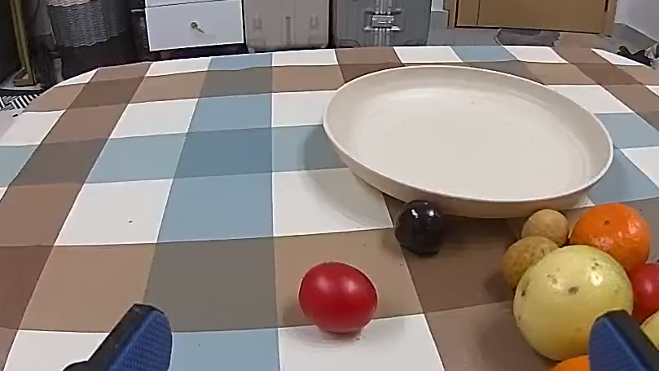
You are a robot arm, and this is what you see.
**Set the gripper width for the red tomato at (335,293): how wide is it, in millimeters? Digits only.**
38

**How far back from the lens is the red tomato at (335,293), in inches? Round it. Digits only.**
9

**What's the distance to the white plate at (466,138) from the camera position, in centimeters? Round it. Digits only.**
42

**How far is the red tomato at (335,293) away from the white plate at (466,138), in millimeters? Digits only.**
226

